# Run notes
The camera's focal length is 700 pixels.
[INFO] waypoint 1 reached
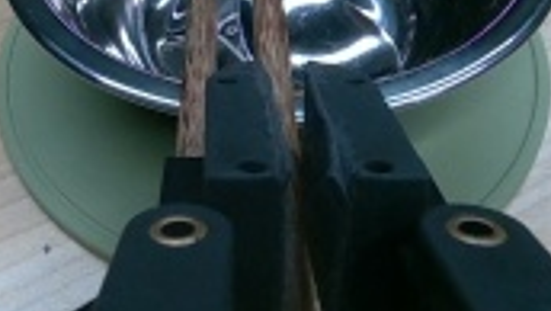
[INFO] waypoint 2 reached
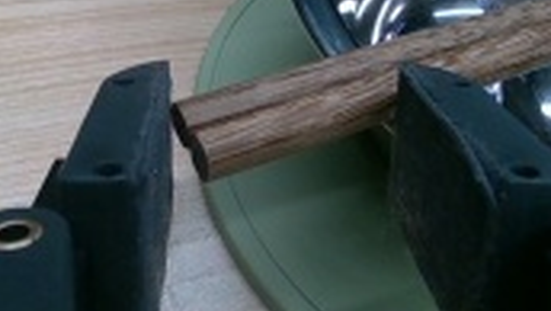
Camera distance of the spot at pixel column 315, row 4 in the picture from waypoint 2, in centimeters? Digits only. 12.5
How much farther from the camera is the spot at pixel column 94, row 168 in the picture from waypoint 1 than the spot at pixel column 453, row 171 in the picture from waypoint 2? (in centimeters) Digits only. 9.6
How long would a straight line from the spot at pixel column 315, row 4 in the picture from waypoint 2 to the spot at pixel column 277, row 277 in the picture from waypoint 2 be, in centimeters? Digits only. 5.7
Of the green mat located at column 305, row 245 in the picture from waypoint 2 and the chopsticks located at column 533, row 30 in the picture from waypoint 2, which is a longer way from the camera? green mat
